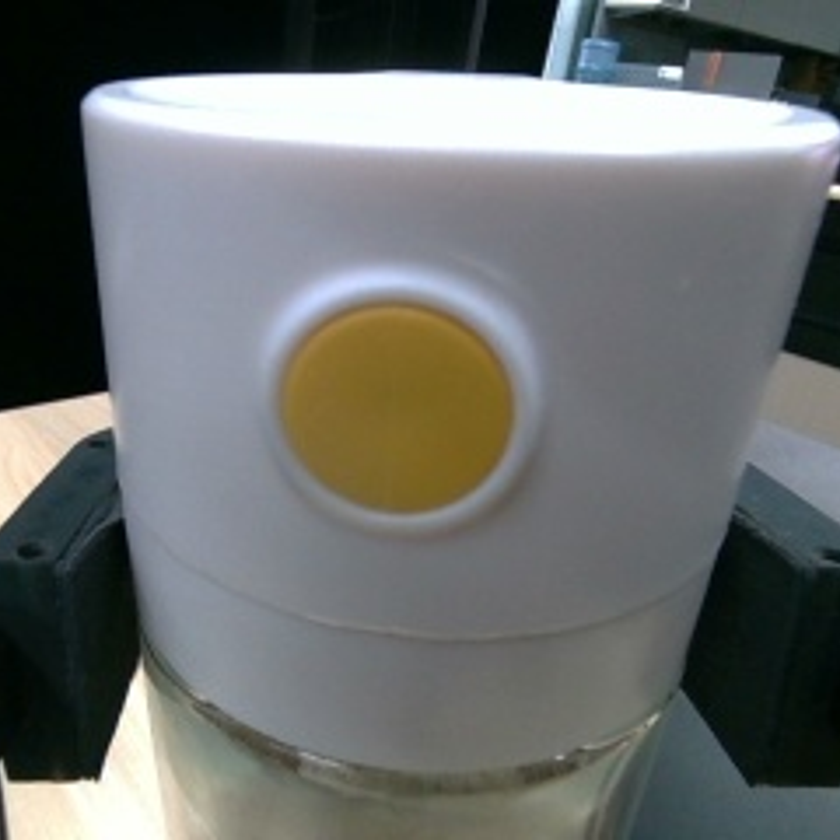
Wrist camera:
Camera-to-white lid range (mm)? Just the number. 54
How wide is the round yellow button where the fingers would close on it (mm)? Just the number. 17
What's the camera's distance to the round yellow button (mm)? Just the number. 55
